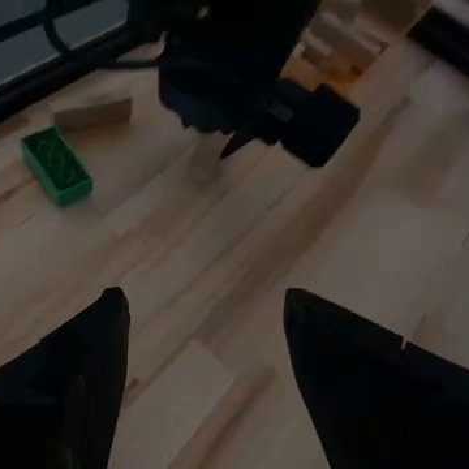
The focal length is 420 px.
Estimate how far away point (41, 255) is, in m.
0.32
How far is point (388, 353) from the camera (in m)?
0.07
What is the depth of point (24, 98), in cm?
37.9
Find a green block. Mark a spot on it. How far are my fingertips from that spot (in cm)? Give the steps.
Where the fingertips would meet: at (212, 312), depth ≈ 11.0 cm
Green block: at (54, 162), depth ≈ 34.4 cm
Ahead = object depth - fingertip depth = 34.4 - 11.0 = 23.4 cm
Right of the fingertips ≈ -10.8 cm
Down from the fingertips ≈ -8.1 cm
Straight-line distance = sqrt(ahead^2 + right^2 + down^2) = sqrt(23.4^2 + (-10.8)^2 + (-8.1)^2) = 27.0 cm
